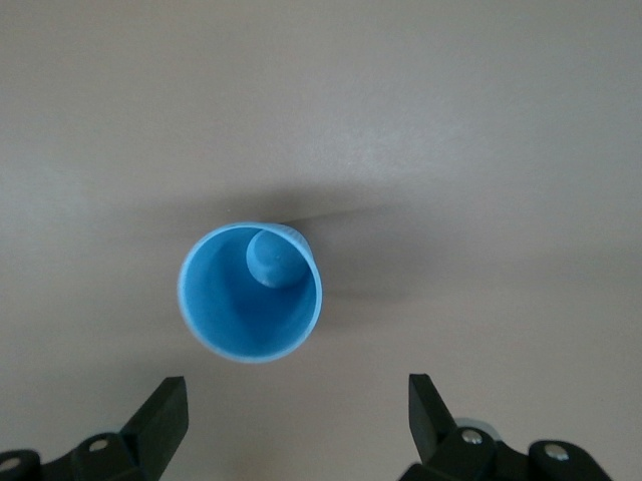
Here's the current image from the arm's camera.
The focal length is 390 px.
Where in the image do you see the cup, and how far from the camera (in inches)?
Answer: (x=252, y=291), 12.6 inches
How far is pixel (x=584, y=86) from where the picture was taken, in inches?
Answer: 11.9 inches
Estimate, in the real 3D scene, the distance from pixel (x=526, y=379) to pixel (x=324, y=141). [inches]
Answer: 10.8 inches
